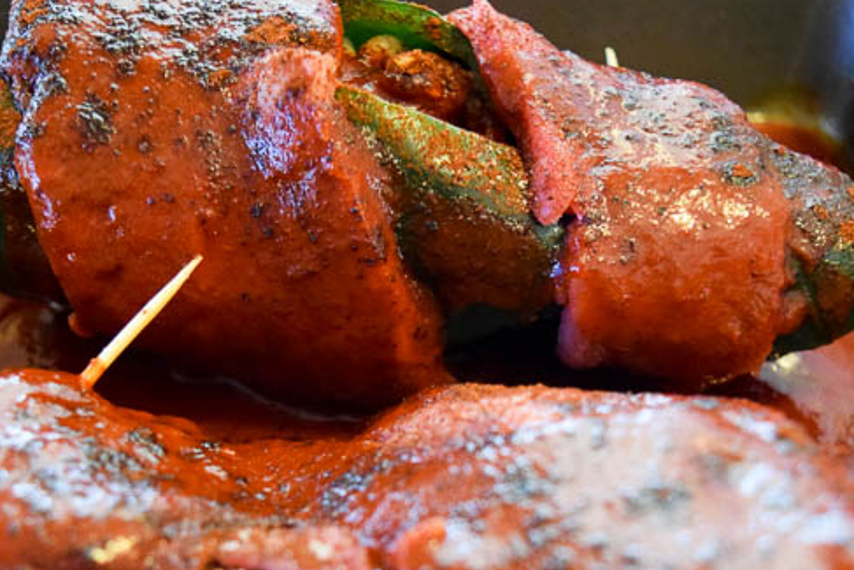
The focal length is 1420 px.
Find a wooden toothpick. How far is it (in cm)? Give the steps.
Location: (135, 327)
Edges: (81, 384), (200, 256)
Span in pixels = sqrt((200 - 81)^2 + (384 - 256)^2) = 175 px
Physical span: about 2.4 cm
Depth = focal length * physical span / span in pixels = 1420 * 2.4 / 175 = 19.5 cm
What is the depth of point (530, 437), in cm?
16.4
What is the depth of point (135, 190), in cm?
19.9
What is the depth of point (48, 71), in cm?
20.2
